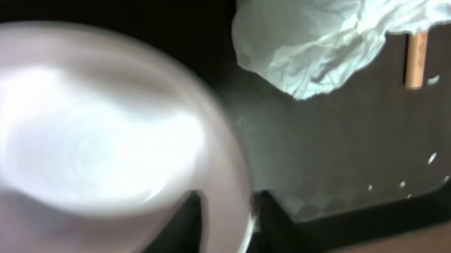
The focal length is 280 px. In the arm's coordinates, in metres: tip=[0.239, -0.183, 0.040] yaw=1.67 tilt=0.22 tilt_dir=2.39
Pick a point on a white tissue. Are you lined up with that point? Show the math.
White tissue: pixel (320, 8)
Going straight down, the gripper lands at: (214, 164)
Offset right in the image ≈ 0.038 m
Offset up in the image ≈ 0.065 m
Image right, in the arm's axes = (cos(yaw), sin(yaw)) = (cos(1.67), sin(1.67)) = (-0.099, 0.995)
Image up, in the arm's axes = (-sin(yaw), cos(yaw)) = (-0.995, -0.099)
Move = offset right × image right + offset up × image up = 0.038 × (-0.099, 0.995) + 0.065 × (-0.995, -0.099) = (-0.068, 0.031) m
Goal = tip + move = (0.239, -0.183) + (-0.068, 0.031) = (0.171, -0.152) m
Length of the move = √((-0.068)² + 0.031²) = 0.075 m
Lined up (within 0.02 m)? 0.075 ≥ 0.02, so no
